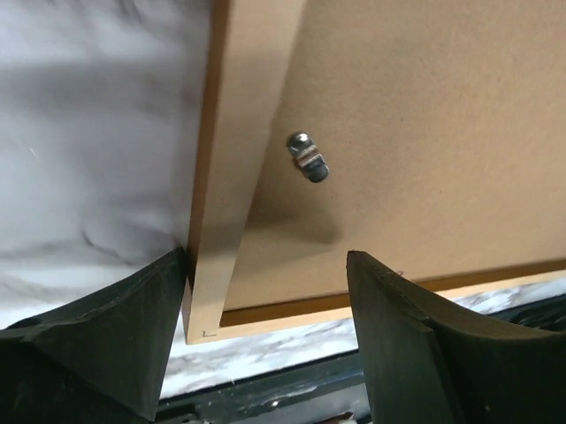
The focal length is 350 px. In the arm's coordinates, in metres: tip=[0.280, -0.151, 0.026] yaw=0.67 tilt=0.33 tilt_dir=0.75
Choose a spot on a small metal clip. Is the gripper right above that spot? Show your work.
Small metal clip: pixel (302, 146)
Spot straight below the gripper: (266, 248)
Gap right in the picture ≈ 0.015 m
Gap up in the picture ≈ 0.052 m
Picture right, in the arm's axes = (cos(yaw), sin(yaw)) = (cos(0.67), sin(0.67)) = (0.784, 0.621)
Picture up, in the arm's axes = (-sin(yaw), cos(yaw)) = (-0.621, 0.784)
Move = gap right * picture right + gap up * picture up = 0.015 * (0.784, 0.621) + 0.052 * (-0.621, 0.784) = (-0.021, 0.050) m
New position = tip + move = (0.280, -0.151) + (-0.021, 0.050) = (0.259, -0.101) m
Length of the move = sqrt((-0.021)^2 + 0.050^2) = 0.054 m
Lined up (within 0.02 m)? 0.054 >= 0.02, so no
